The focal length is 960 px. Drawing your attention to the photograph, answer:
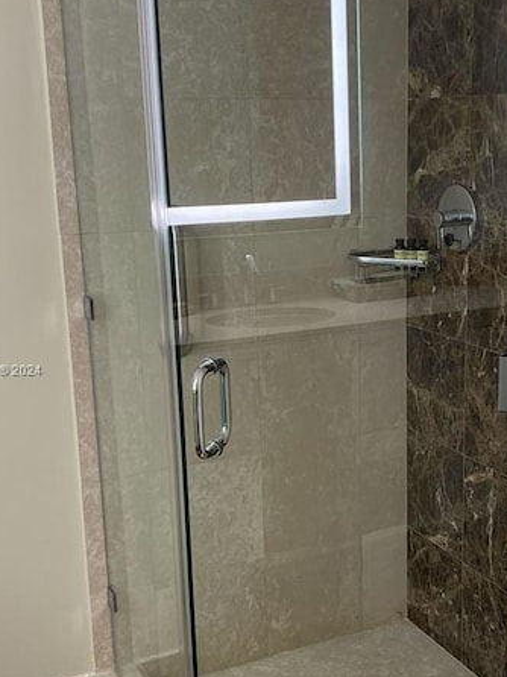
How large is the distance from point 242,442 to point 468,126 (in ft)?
2.73

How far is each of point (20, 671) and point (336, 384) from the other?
1.13 metres

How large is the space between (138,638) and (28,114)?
131 cm

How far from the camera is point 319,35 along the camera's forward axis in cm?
207

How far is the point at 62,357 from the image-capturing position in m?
2.42

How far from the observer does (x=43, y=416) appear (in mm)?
2430

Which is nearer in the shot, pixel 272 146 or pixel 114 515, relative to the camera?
pixel 272 146

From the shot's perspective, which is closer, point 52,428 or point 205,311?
point 205,311

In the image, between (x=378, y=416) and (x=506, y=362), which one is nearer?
(x=506, y=362)

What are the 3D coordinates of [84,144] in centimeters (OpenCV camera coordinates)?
(-40, -45, 232)

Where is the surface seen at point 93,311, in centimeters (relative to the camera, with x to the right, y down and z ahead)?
(-39, -6, 241)

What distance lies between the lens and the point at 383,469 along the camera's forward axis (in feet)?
7.34

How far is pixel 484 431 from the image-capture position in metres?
2.02

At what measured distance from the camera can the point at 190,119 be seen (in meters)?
1.98

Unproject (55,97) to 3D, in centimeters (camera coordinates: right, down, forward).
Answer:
(-46, -56, 231)

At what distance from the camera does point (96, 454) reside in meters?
2.50

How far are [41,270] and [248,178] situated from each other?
2.00 ft

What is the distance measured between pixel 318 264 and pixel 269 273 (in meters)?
0.11

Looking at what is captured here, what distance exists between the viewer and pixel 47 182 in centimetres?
234

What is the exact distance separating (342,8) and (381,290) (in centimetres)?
61

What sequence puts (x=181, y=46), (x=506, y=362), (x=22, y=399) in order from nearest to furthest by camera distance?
(x=506, y=362) → (x=181, y=46) → (x=22, y=399)

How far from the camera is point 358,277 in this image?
2.17m

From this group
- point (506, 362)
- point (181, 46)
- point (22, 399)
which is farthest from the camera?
point (22, 399)
